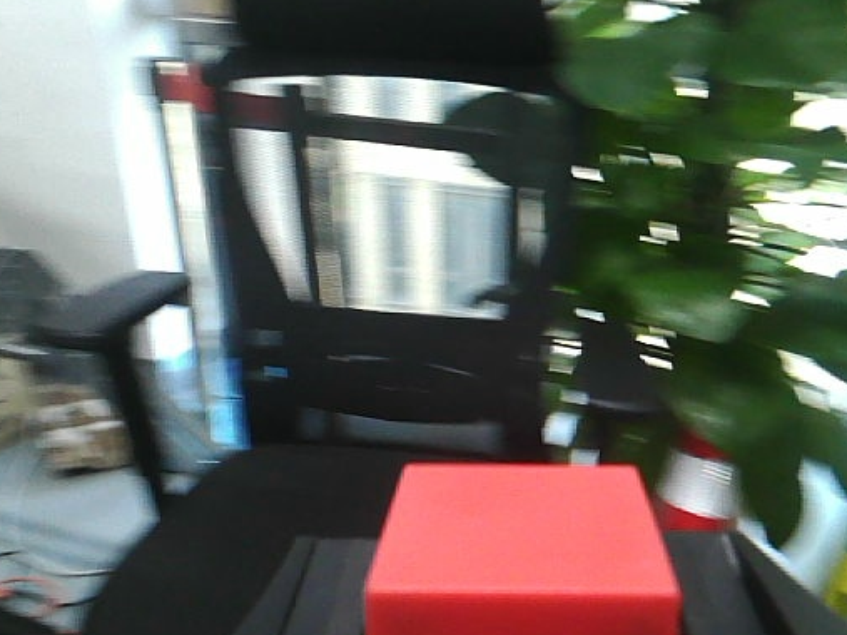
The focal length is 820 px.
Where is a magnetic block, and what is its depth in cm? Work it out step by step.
Position in the image: (522, 597)
Edges: (366, 629), (677, 629)
Span in the image = 677 - 366 = 311 px
Real span ~ 3.1 cm
Distance from the camera = focal length * real span / span in the image = 820 * 3.1 / 311 = 8.2 cm
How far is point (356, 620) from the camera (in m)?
0.086
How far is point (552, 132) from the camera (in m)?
1.022
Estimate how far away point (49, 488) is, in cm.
184.2
